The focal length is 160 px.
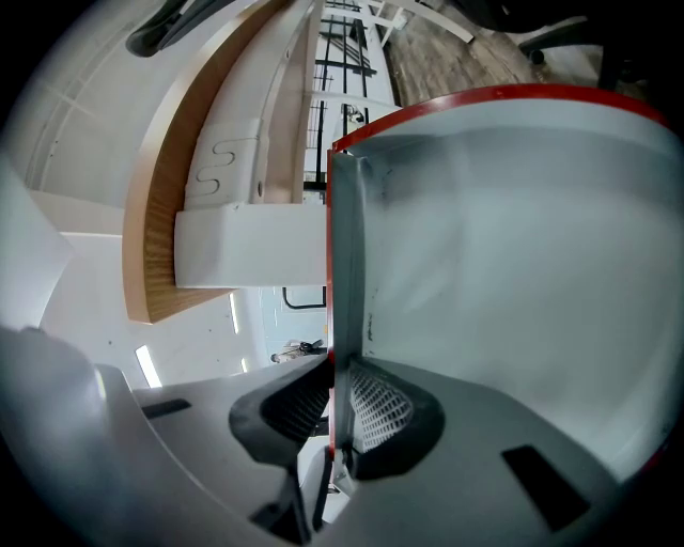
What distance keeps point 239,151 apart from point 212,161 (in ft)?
0.063

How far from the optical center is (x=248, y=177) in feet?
0.286

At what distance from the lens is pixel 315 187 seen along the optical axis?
0.930 meters

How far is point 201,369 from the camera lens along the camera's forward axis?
121.52 inches

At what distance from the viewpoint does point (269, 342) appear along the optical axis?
5239 millimetres

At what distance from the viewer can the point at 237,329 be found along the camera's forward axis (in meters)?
4.761

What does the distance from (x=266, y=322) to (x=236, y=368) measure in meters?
2.175

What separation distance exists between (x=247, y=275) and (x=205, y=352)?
17.631 ft

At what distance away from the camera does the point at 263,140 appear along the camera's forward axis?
0.314 ft

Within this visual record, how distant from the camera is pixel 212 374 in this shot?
3.468 metres

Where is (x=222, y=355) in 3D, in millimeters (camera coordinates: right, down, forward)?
(-3779, 2553, 4219)

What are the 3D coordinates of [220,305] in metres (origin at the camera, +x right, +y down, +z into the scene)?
(-3.847, 0.933, 4.469)

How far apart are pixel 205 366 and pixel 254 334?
1.999m

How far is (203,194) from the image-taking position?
0.239ft

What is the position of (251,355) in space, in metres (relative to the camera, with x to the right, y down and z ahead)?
(-3.205, 2.871, 5.083)

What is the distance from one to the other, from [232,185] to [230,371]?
21.607ft

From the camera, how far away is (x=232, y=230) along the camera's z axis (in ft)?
0.280
